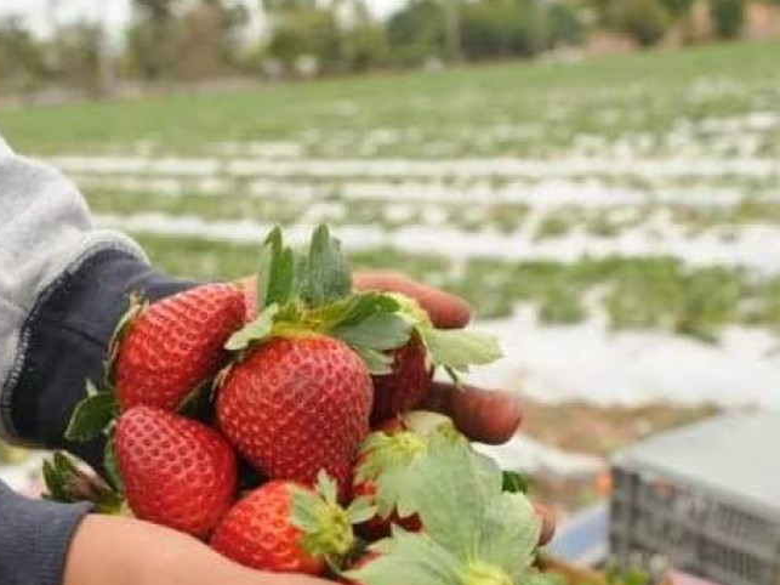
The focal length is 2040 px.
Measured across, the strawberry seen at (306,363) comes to 0.048 m.
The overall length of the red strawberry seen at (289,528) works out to 0.045 m.
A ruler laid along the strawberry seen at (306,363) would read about 0.074 m.
